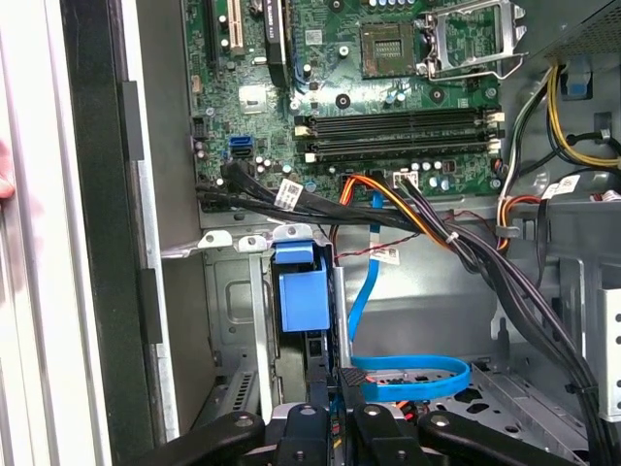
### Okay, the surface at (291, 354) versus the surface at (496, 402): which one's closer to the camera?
the surface at (291, 354)

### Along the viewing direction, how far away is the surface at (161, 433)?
around 16.2 centimetres

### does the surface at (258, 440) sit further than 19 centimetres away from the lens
no

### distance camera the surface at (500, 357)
around 33.3 centimetres

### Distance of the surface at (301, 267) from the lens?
around 17.5 centimetres

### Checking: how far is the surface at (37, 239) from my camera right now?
around 15.0 centimetres

